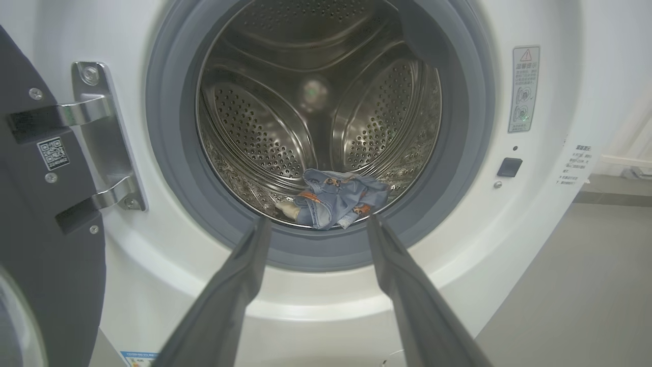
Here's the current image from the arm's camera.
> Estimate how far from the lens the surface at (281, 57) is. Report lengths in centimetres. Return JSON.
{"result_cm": 50.1}
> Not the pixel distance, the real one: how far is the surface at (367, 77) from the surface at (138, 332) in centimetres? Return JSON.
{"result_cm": 60.8}
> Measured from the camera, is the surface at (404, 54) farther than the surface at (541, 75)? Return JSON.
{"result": true}
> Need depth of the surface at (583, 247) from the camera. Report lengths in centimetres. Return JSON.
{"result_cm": 92.8}
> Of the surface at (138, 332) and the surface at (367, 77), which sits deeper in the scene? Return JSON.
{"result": "surface at (367, 77)"}
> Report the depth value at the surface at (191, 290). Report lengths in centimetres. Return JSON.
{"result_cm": 30.4}
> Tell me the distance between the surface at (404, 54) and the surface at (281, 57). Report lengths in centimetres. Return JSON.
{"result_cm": 25.9}
